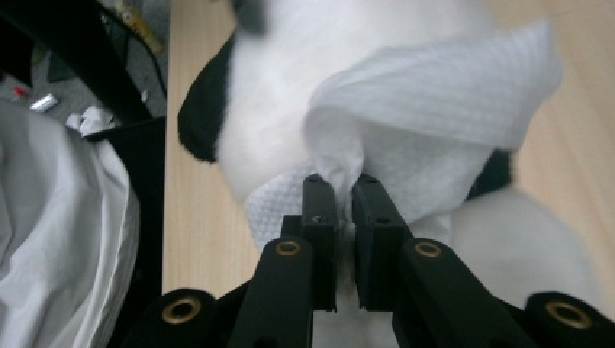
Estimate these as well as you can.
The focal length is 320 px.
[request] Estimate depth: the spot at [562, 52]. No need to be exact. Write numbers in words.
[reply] two hundred thirty-eight millimetres
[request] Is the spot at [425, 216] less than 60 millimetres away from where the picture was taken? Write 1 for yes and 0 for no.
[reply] 0
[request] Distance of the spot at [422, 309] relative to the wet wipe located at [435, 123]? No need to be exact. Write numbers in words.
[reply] fifty-seven millimetres
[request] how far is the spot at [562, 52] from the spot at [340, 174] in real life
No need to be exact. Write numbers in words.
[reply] two hundred fifty millimetres
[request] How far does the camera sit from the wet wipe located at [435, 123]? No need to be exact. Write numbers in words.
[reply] ninety-four millimetres
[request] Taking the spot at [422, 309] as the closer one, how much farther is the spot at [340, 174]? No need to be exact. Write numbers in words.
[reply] forty millimetres
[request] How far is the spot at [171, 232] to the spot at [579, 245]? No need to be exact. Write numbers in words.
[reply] two hundred sixty-six millimetres
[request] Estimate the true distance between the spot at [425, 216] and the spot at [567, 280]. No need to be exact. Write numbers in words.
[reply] one hundred thirty-seven millimetres
